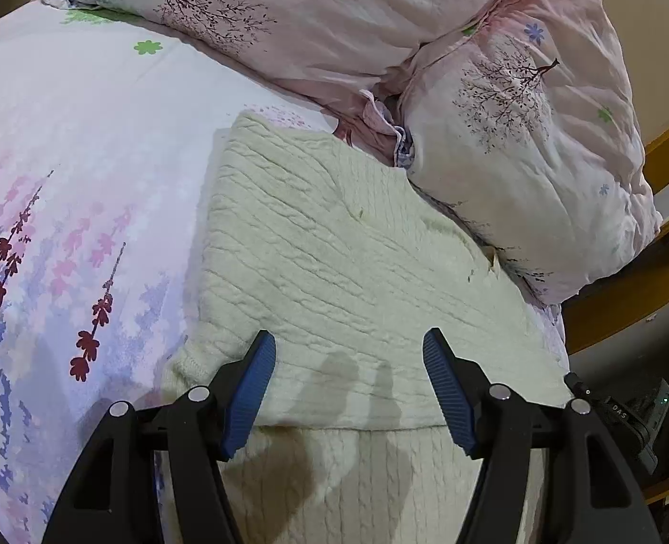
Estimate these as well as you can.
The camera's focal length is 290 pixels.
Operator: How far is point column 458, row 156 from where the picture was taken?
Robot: 0.263 m
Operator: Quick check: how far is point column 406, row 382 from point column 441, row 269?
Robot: 0.123 m
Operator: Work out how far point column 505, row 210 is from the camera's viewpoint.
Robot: 0.294 m
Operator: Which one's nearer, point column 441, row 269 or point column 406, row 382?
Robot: point column 406, row 382
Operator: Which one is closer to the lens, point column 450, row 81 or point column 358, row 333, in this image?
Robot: point column 358, row 333
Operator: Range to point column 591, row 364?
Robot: 1.382 m
